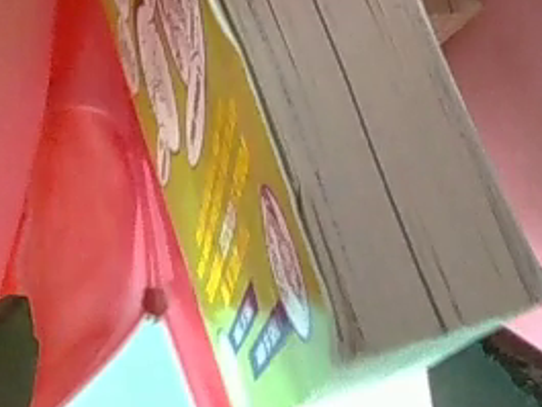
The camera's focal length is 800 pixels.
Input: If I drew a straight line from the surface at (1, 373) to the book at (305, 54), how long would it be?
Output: The surface at (1, 373) and the book at (305, 54) sit about 2.3 in from each other.
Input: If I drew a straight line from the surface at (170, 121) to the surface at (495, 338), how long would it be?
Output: The surface at (170, 121) and the surface at (495, 338) sit about 2.7 in from each other.
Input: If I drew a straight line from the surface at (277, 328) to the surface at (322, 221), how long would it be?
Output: The surface at (277, 328) and the surface at (322, 221) sit about 0.8 in from each other.
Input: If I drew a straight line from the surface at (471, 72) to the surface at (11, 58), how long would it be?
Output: The surface at (471, 72) and the surface at (11, 58) sit about 6.0 in from each other.
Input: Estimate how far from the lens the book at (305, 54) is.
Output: From the viewpoint of this photo, the book at (305, 54) is 4.3 in away.
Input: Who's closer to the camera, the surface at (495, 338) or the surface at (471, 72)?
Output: Looking at the surface at (495, 338) and the surface at (471, 72), the camera sits closer to the surface at (495, 338).
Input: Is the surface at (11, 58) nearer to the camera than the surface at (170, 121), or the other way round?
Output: Between the surface at (170, 121) and the surface at (11, 58), the one more in the foreground is the surface at (170, 121).
